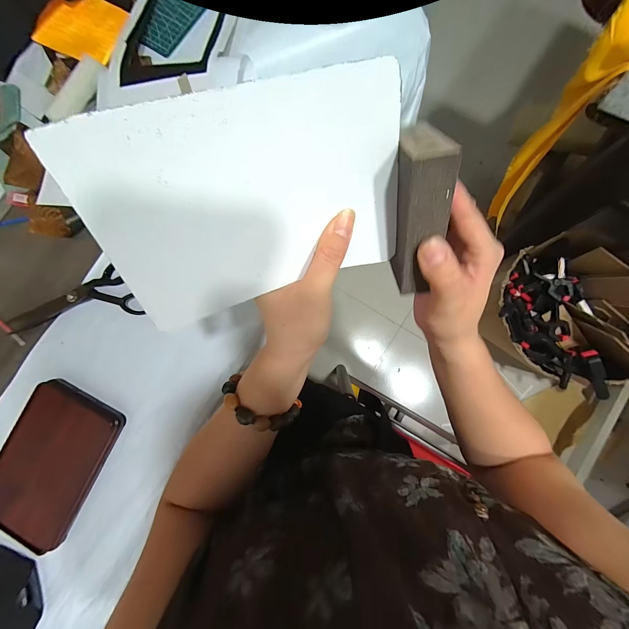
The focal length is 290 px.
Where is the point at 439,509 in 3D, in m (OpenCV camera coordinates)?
(0.095, 0.148, 0.220)

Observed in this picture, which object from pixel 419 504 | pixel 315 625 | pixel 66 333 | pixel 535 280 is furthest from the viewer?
pixel 535 280

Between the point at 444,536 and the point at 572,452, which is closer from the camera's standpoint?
the point at 444,536

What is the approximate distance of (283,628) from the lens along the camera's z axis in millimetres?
169

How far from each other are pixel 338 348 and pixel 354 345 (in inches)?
2.59

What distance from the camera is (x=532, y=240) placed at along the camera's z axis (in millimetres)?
817

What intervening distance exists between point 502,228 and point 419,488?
1181 millimetres

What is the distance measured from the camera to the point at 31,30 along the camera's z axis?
1.694 ft

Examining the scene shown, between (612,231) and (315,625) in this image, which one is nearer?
(315,625)

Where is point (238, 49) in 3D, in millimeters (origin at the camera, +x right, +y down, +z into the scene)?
(-114, -397, 432)

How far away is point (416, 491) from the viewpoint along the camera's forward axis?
9.42 inches

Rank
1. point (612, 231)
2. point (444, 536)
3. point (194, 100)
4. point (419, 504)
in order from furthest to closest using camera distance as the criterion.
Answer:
point (612, 231), point (419, 504), point (444, 536), point (194, 100)

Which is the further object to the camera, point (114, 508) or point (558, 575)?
point (114, 508)

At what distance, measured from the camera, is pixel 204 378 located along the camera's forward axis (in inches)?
16.42

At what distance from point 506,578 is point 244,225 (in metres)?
0.266

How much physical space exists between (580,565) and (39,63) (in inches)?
36.77

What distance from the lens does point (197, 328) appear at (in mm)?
412

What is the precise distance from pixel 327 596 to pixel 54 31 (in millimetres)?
863

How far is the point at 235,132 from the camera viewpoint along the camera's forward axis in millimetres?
146

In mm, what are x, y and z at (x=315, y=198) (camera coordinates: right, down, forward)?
(1, -76, 188)

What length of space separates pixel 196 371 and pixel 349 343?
77.7 cm

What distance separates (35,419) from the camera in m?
0.397

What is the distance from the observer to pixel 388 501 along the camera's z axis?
0.239 metres
